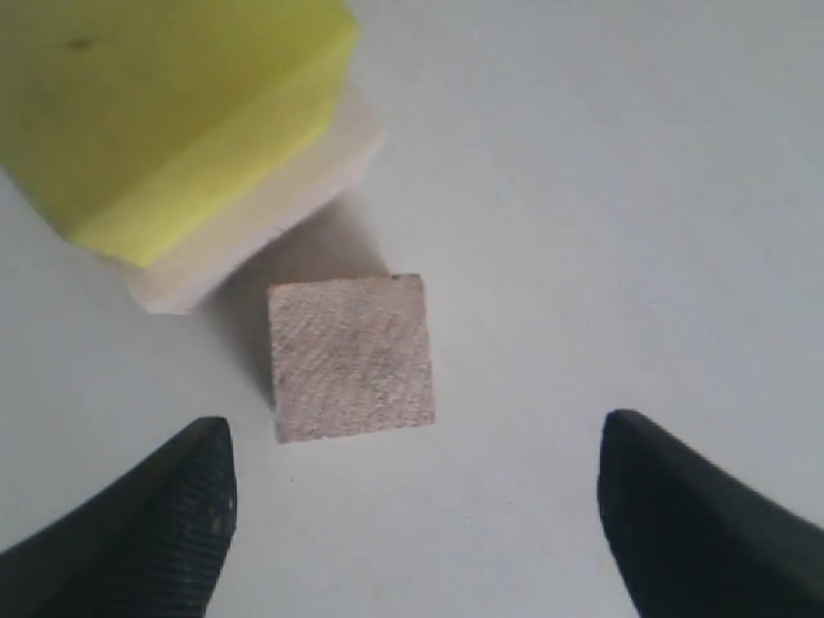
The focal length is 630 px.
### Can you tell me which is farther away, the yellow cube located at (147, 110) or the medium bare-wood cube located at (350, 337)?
the medium bare-wood cube

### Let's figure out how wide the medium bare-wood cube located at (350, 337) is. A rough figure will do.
approx. 2 in

